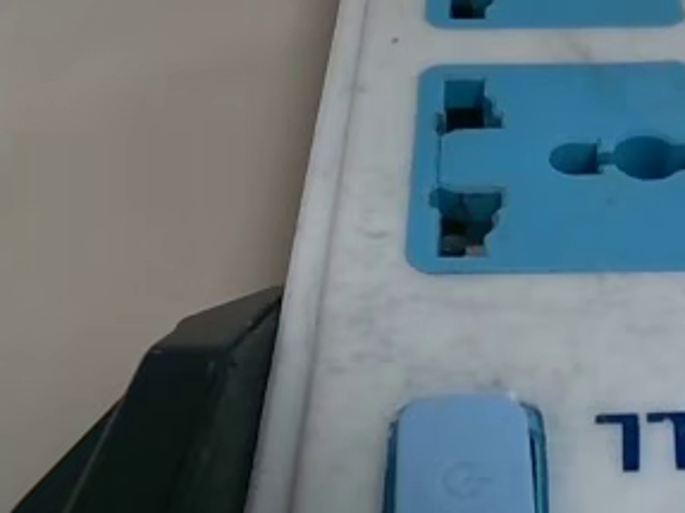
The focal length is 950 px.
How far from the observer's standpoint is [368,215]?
0.095 meters

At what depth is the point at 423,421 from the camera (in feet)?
0.245

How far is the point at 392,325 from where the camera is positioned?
0.280ft

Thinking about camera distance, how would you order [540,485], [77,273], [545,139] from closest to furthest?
1. [540,485]
2. [545,139]
3. [77,273]

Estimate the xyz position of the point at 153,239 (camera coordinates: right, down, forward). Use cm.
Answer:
(-2.8, -0.2, 14.6)

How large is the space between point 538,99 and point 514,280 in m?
0.026

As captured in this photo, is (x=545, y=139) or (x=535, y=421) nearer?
(x=535, y=421)

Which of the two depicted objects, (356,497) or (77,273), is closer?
(356,497)

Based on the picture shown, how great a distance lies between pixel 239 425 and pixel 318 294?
0.017m

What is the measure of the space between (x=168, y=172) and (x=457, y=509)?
99mm

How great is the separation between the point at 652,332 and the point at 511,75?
0.039m

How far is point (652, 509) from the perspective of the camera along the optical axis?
0.070 metres

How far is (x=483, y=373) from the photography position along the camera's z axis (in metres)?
0.080

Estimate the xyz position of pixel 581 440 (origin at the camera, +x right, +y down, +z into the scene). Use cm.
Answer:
(1.9, 1.5, 7.4)

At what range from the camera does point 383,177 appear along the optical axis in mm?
99

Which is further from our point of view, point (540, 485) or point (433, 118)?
point (433, 118)

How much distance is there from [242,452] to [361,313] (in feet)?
0.056

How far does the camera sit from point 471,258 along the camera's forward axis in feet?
0.292

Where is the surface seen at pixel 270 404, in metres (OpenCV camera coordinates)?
(-0.006, 0.013, 0.082)

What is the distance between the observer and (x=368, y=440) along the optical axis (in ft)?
0.255

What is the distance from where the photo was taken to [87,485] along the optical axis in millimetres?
68

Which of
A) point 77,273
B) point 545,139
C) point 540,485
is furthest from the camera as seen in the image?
point 77,273
